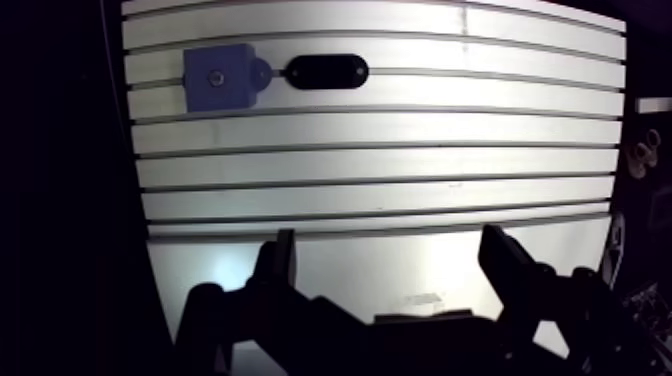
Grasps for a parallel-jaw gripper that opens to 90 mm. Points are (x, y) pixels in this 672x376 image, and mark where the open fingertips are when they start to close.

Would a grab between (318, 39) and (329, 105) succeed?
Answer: Yes

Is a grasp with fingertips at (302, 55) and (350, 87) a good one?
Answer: No

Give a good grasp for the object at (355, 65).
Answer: [[326, 47], [328, 96]]

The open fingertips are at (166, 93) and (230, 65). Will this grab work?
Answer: No

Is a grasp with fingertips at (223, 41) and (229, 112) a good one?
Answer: Yes

